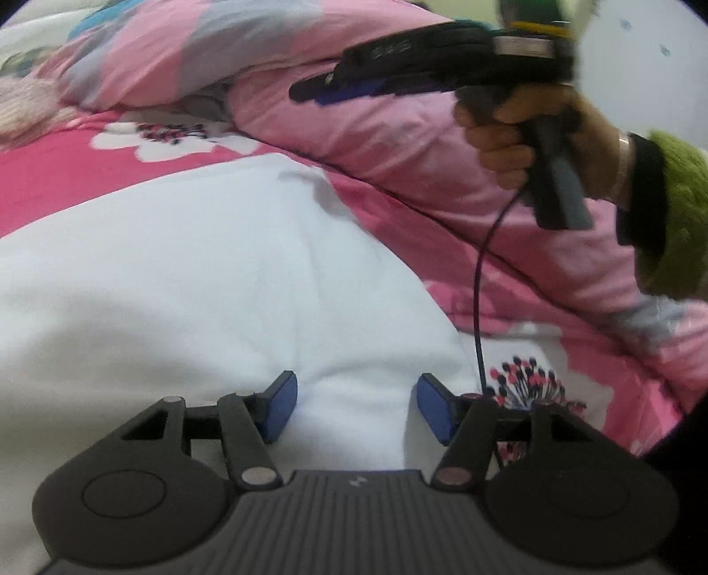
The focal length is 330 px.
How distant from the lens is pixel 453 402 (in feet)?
0.359

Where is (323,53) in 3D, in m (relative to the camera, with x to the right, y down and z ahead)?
(-0.040, -0.296, 0.304)

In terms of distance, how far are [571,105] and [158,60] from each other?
0.428 metres

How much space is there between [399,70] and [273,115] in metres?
0.250

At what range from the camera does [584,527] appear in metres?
0.039

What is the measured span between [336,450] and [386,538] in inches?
3.38

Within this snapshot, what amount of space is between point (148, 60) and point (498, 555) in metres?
0.502

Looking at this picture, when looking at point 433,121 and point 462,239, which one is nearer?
point 433,121

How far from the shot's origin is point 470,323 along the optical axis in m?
0.261

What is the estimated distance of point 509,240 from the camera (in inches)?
12.97

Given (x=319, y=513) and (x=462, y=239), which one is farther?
(x=462, y=239)

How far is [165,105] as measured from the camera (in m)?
0.346

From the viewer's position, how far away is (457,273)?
30.7cm

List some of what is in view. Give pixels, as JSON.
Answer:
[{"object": "pink floral bedsheet", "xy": [53, 186]}]

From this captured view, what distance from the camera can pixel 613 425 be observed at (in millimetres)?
262

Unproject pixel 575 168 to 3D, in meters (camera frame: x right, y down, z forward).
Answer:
(0.143, -0.092, 0.172)

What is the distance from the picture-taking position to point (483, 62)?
13.2cm

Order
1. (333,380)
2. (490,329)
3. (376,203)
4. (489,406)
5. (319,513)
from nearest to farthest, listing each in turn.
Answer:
(319,513), (489,406), (333,380), (490,329), (376,203)
